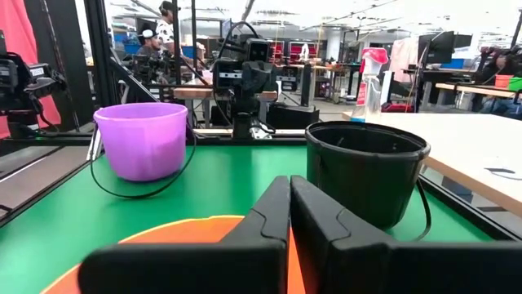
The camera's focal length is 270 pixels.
**Question:** Which way is the black bucket @ (367, 156) from the gripper, left or right?
**Answer:** right

**Question:** Which way, and how far, should the hand shift sideways to be centered on the purple bucket @ (142, 126), in millimetres?
**Answer:** left: 221

**Question:** Tell me how much farther the gripper must advance to line up with the black bucket @ (367, 156). Answer in millimetres. Digits only.
**Answer:** 202

**Question:** gripper pushed 200 mm where it points... still short of the purple bucket @ (142, 126)?
**Answer:** yes

